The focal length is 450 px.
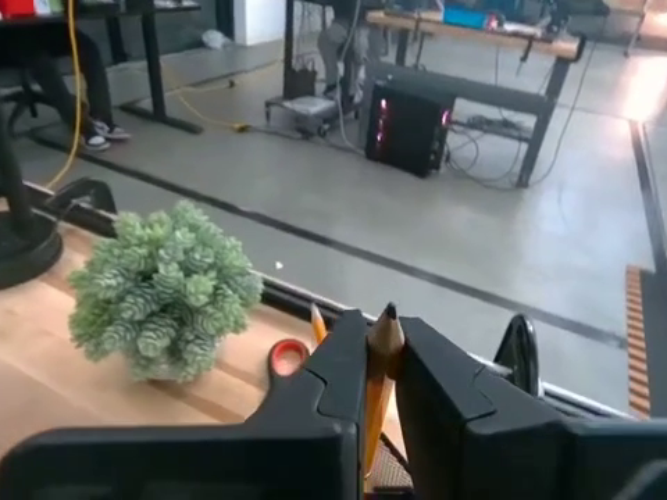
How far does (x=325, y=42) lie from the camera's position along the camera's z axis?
11.070 ft

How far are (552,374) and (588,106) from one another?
151.16 inches

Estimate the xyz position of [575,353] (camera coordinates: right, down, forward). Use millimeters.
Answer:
(899, 383, 1634)

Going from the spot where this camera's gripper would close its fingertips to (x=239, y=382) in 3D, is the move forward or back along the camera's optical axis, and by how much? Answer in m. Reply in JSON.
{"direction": "forward", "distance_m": 0.295}

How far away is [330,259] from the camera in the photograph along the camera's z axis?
202.2 centimetres

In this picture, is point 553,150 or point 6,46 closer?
point 6,46

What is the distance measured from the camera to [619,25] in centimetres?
448.0

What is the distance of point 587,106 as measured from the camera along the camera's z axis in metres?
4.377

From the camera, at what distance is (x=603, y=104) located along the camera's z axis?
14.644 feet

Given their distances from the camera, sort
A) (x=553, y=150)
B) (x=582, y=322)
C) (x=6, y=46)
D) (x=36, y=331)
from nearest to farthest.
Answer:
1. (x=36, y=331)
2. (x=582, y=322)
3. (x=6, y=46)
4. (x=553, y=150)

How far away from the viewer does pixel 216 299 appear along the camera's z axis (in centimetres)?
34.2

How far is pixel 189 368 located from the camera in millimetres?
342

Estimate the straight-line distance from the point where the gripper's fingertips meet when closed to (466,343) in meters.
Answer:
1.641

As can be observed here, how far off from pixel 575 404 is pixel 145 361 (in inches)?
14.42

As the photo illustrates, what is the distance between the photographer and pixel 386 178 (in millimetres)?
2784

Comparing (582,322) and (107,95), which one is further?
(107,95)

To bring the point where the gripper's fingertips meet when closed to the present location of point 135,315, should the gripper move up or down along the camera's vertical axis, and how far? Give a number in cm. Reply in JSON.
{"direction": "down", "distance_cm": 2.7}

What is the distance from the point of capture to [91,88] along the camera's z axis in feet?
8.765

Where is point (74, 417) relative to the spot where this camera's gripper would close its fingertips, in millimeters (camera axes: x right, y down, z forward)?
(-221, 116, 254)

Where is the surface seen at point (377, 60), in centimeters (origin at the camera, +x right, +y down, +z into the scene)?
(29.9, -128.9, 303.5)

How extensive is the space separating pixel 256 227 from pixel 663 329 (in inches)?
71.38

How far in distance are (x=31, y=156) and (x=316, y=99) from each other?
1.901 m

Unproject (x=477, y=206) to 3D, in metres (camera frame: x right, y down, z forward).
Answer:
(0.827, -0.252, 2.558)

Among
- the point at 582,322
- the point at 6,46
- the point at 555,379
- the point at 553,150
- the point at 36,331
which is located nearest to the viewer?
the point at 36,331

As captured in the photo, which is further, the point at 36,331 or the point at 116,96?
the point at 116,96

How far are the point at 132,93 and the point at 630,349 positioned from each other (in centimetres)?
368.4

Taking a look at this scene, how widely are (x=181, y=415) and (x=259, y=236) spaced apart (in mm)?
1779
